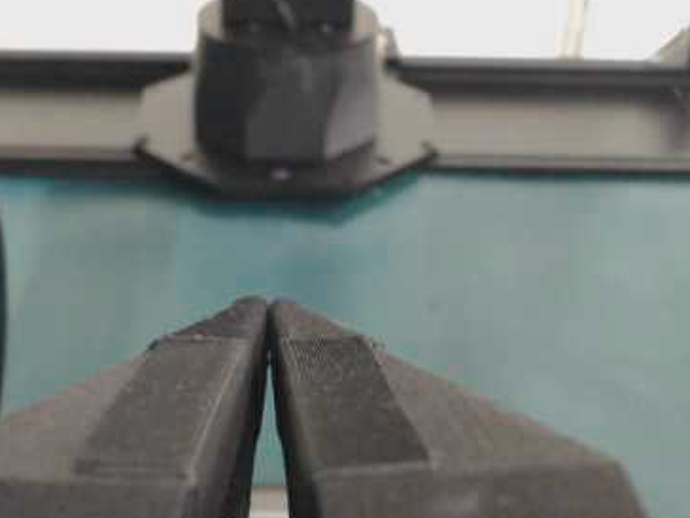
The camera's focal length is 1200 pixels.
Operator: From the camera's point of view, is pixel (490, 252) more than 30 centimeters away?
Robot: Yes
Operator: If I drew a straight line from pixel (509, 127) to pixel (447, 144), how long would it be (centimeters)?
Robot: Around 5.7 centimeters.
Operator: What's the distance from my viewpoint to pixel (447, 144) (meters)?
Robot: Roughly 0.823 meters.
